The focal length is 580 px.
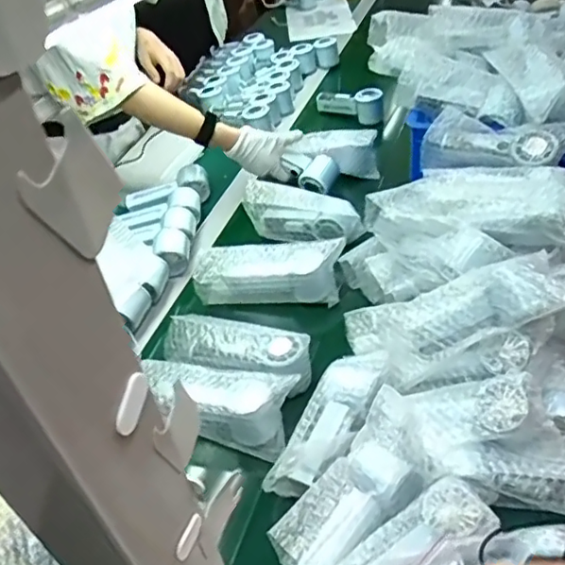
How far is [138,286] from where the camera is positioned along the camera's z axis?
830 mm

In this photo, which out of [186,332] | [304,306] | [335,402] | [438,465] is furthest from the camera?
[304,306]

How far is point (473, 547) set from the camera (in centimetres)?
50.7

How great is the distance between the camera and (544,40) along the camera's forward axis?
0.860 m

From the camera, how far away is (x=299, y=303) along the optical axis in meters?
0.866

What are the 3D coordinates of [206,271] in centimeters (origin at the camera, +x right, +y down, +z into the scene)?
(-11.0, -1.6, 84.2)

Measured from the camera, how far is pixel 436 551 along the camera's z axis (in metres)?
0.506

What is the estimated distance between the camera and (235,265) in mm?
843

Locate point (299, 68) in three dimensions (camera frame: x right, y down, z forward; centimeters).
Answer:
(4.1, -50.1, 136.9)

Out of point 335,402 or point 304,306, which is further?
point 304,306

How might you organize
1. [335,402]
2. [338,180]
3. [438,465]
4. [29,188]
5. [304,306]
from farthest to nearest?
[338,180] → [304,306] → [335,402] → [438,465] → [29,188]

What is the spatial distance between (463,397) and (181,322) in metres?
0.374

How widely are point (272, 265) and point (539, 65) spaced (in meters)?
0.473

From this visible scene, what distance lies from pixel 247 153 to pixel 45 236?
3.017 ft

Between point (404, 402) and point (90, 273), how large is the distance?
53.4cm

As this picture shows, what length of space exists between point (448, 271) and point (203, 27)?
3.713 ft

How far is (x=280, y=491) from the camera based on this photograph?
0.631 metres

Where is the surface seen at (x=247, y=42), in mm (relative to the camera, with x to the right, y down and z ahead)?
(-93, -634, 1539)

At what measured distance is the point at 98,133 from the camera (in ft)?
3.625

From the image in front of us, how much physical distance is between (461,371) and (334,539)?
9.01 inches

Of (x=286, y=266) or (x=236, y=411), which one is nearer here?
(x=236, y=411)

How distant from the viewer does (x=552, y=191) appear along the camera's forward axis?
2.254 ft

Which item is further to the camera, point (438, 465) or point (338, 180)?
point (338, 180)
